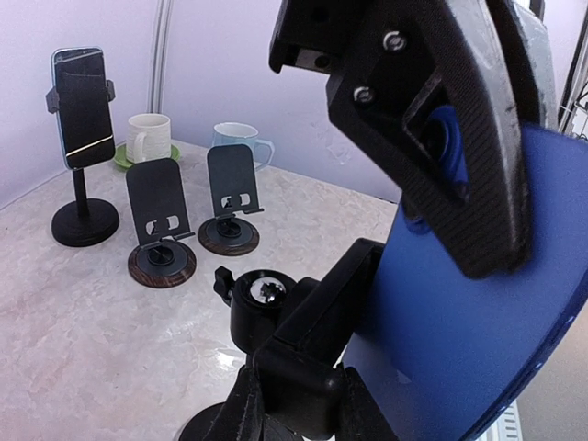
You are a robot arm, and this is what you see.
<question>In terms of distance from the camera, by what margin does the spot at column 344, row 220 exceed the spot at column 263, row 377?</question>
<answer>Roughly 523 mm farther from the camera.</answer>
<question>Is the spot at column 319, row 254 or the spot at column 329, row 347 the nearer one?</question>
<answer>The spot at column 329, row 347 is closer to the camera.</answer>
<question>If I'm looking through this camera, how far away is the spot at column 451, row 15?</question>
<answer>Approximately 55 mm.</answer>
